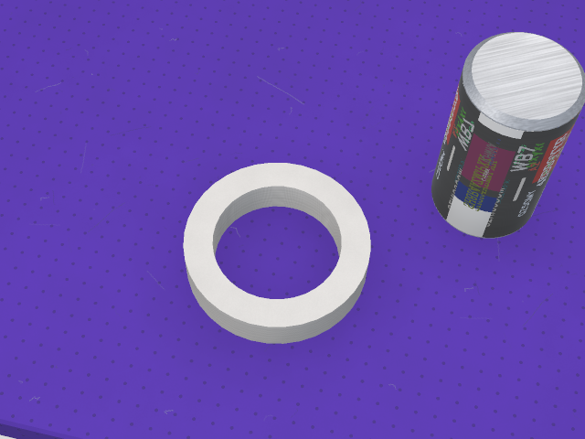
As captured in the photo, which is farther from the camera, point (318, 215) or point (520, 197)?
point (318, 215)

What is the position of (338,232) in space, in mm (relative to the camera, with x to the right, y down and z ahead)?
(28, 8, 567)

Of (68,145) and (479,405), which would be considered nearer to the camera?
(479,405)

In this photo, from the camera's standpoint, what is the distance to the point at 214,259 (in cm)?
54.9

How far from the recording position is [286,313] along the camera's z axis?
0.533 metres

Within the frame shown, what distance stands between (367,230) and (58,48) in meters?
0.261

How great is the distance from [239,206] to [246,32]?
15.2 centimetres

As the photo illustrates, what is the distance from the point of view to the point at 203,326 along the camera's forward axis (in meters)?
0.554

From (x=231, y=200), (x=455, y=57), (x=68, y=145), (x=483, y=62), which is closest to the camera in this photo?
(x=483, y=62)

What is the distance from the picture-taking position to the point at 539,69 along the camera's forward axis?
49.9 centimetres

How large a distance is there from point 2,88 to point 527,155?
0.353 metres

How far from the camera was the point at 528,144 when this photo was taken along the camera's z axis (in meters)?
0.495

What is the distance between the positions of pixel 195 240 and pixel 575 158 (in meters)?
0.256

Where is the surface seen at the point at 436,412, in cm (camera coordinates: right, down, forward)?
(8.1, 10.8, 53.0)

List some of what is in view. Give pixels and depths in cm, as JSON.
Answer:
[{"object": "can", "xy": [505, 132], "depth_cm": 48.9}]

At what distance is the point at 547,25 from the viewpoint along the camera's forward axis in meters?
0.676

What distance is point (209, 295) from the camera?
537 millimetres

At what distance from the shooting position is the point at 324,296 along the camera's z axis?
53.8 cm
